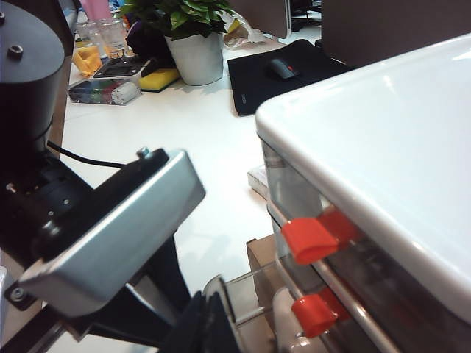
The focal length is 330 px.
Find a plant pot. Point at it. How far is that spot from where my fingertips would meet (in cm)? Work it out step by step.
Where the fingertips would meet: pixel (208, 305), depth ≈ 9.6 cm
Plant pot: pixel (196, 54), depth ≈ 88.7 cm
Ahead = object depth − fingertip depth = 88.7 − 9.6 = 79.1 cm
Right of the fingertips ≈ -10.4 cm
Down from the fingertips ≈ -35.7 cm
Straight-line distance = √(ahead² + right² + down²) = √(79.1² + (-10.4)² + (-35.7)²) = 87.4 cm
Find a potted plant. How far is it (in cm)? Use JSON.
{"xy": [190, 23], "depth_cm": 82.4}
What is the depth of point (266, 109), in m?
0.153
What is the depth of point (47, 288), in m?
0.113
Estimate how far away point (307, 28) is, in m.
1.244
